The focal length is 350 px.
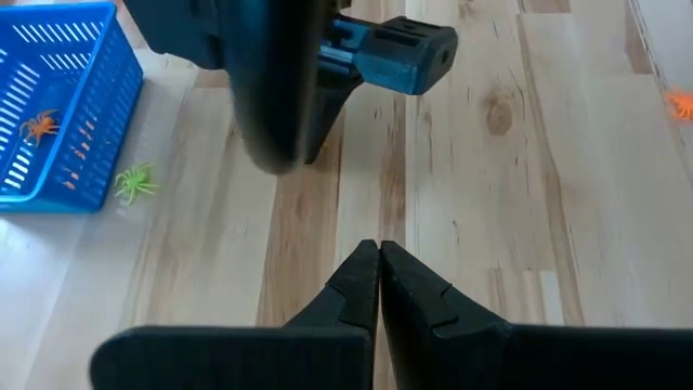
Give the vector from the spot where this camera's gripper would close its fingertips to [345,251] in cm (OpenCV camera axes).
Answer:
(-1.2, 1.5, 11.1)

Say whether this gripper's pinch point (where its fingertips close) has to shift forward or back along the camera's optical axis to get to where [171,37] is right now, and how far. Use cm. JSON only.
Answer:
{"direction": "forward", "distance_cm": 3.2}

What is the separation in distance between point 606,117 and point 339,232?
0.20 m

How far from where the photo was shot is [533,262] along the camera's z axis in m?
0.21

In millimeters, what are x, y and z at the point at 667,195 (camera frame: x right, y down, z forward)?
(198, -1, 216)

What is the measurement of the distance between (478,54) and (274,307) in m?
0.24

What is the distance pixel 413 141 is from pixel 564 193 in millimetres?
103

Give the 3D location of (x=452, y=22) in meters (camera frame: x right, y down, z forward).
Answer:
(0.085, -0.144, 0.286)

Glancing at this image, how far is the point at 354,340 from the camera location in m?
0.04

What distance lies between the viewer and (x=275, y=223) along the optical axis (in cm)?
23.2

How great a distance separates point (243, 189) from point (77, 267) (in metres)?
0.12

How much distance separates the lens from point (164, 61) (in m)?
0.30

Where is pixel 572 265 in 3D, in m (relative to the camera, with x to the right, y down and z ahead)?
(0.132, 0.040, 0.206)

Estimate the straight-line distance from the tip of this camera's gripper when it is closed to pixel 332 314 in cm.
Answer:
4.9

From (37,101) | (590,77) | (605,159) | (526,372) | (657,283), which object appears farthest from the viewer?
(37,101)

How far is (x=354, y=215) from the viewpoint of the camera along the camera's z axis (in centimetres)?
23.0

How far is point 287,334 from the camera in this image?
35 mm

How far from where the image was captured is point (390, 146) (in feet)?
0.81

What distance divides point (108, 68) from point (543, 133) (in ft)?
1.00

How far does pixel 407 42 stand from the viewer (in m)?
0.15

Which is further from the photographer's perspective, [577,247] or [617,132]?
[617,132]

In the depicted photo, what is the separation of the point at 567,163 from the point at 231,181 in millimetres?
229

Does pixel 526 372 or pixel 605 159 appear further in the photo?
pixel 605 159

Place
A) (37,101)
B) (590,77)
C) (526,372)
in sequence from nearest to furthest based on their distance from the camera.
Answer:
(526,372) < (590,77) < (37,101)

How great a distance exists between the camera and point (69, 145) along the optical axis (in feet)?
0.69

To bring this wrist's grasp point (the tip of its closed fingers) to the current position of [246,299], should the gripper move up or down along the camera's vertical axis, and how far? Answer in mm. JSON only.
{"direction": "down", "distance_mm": 43}

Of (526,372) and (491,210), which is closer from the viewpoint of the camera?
(526,372)
